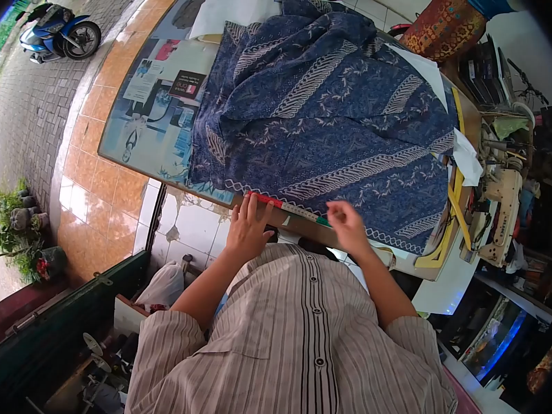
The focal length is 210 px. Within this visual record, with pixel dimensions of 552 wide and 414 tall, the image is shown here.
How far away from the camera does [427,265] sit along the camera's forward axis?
0.59 meters

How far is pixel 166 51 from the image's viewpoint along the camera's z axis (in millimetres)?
462

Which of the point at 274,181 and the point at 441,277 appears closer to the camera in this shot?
the point at 274,181

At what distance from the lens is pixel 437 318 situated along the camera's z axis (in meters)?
1.15

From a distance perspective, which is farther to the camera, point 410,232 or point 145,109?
point 410,232

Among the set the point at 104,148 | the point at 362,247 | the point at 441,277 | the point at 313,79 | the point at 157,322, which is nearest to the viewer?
the point at 157,322

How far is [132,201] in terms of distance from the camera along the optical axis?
4.441 feet

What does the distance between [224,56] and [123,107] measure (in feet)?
1.16

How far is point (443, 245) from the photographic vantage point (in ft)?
1.90

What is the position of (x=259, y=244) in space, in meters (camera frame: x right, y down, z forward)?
(-0.037, 0.087, 0.490)

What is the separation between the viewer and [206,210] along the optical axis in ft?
4.50

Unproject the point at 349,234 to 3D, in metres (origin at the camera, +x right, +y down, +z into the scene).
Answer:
(0.150, 0.057, 0.417)

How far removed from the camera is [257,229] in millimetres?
482

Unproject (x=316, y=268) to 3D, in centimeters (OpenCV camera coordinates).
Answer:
(7.8, 11.7, 38.8)

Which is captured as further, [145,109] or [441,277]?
[441,277]

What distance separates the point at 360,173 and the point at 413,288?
59.6 centimetres

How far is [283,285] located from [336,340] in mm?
131

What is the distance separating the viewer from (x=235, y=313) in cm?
30.9

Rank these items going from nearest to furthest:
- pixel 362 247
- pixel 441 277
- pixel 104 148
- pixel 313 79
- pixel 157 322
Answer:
pixel 157 322 → pixel 362 247 → pixel 313 79 → pixel 104 148 → pixel 441 277

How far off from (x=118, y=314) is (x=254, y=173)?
0.85 m

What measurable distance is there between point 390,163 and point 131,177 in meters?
1.65

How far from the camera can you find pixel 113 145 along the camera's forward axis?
49.8 centimetres

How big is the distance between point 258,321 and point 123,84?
750mm
